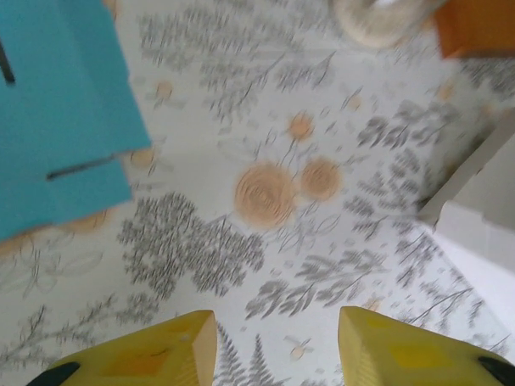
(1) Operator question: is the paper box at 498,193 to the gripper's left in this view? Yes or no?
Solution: no
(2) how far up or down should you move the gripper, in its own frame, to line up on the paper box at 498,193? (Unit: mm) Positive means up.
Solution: -28
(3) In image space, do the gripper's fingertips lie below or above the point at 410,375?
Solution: above
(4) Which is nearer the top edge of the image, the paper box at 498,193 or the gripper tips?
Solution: the paper box at 498,193
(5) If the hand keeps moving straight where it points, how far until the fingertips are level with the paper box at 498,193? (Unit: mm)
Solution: 155
